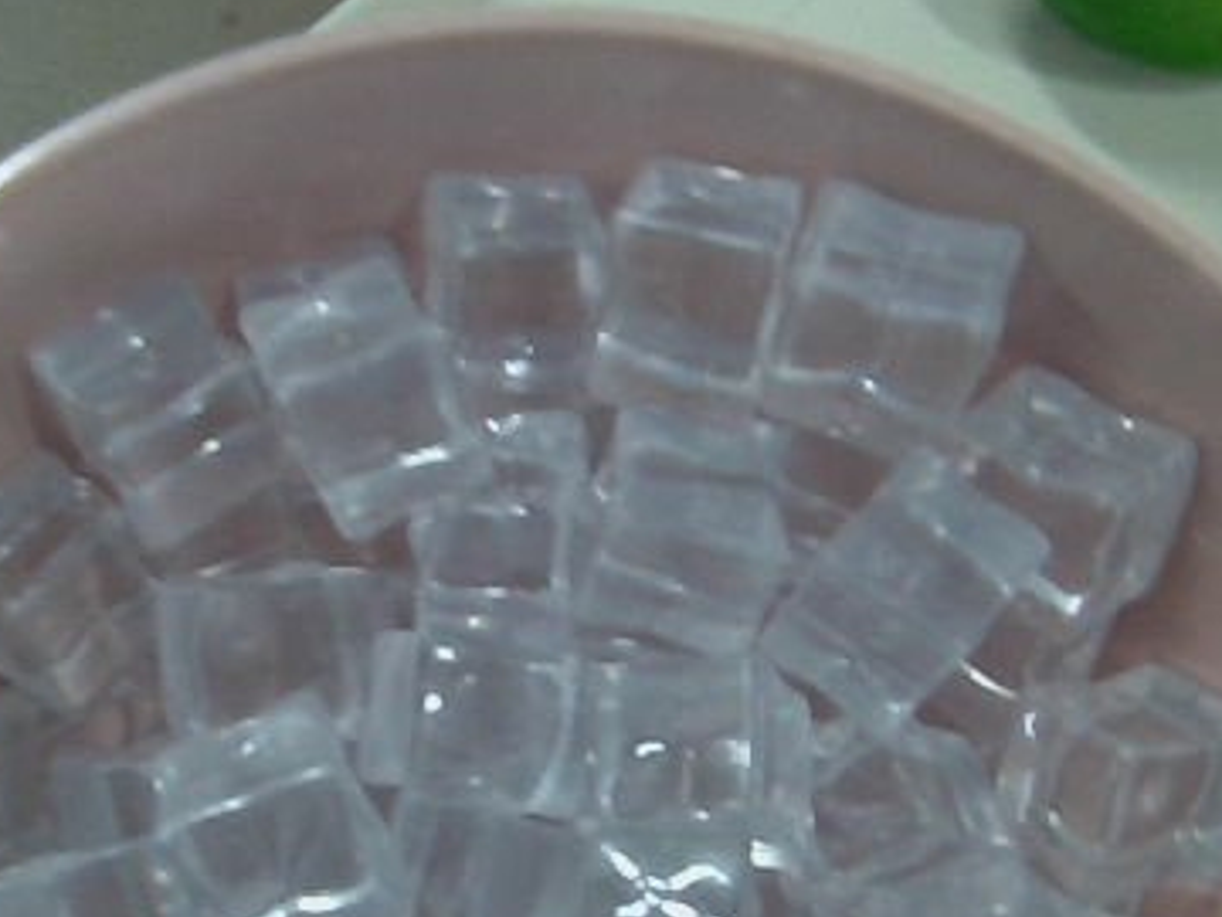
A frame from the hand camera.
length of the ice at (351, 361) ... 3.4cm
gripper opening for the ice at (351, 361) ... 2.3cm
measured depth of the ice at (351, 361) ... 19.7cm
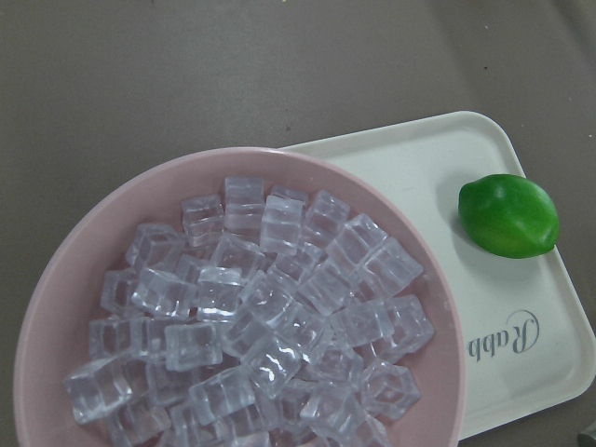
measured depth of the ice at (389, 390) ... 22.9cm
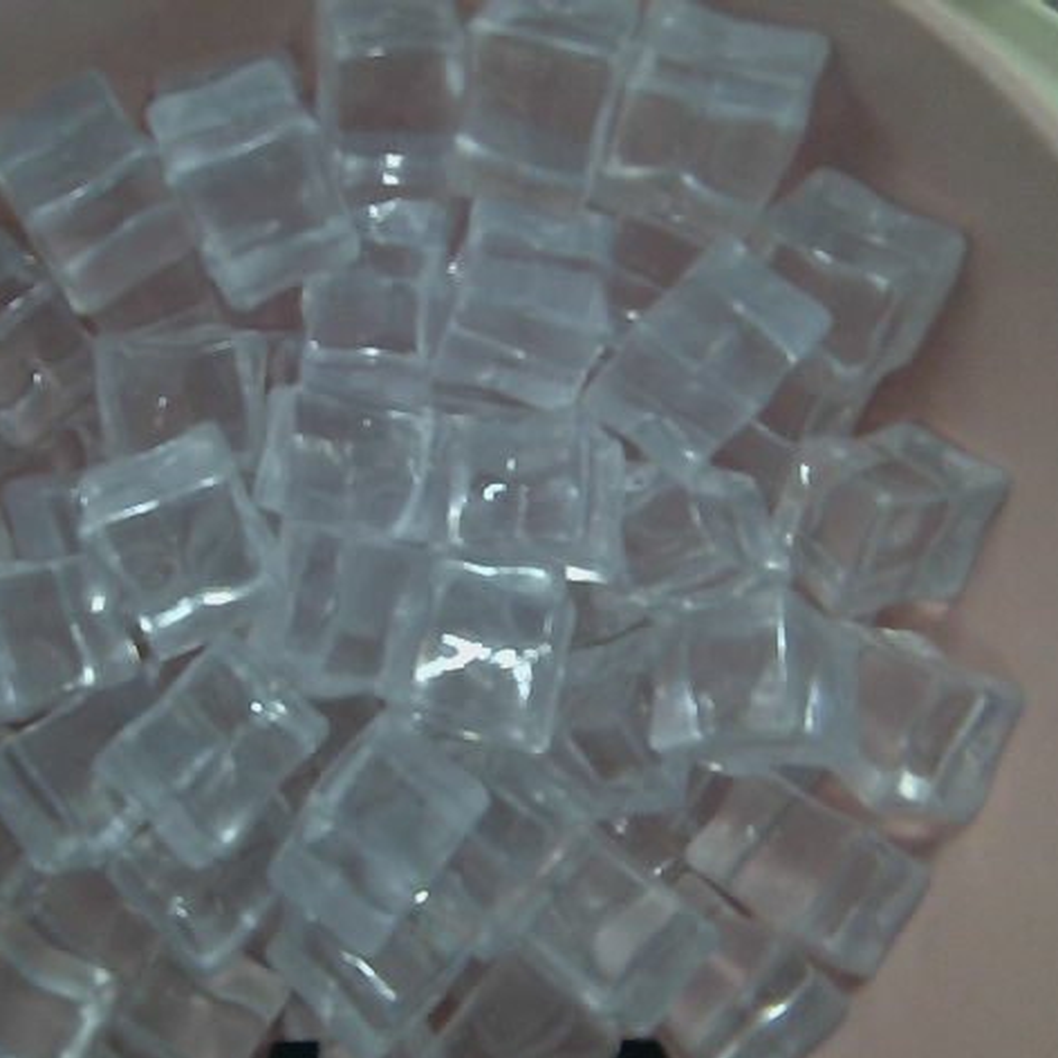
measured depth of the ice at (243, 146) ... 16.1cm
